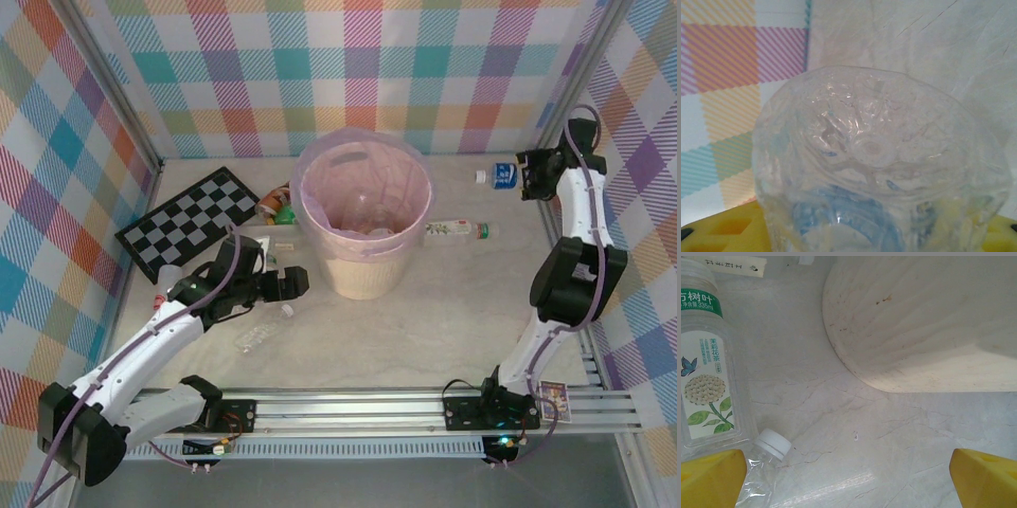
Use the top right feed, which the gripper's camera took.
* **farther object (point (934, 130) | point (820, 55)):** point (820, 55)
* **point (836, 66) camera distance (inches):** 12.0
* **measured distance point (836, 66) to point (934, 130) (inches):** 6.4
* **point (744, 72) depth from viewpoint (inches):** 12.4
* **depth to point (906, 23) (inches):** 9.3
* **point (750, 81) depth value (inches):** 12.9
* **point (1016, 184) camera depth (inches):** 8.3
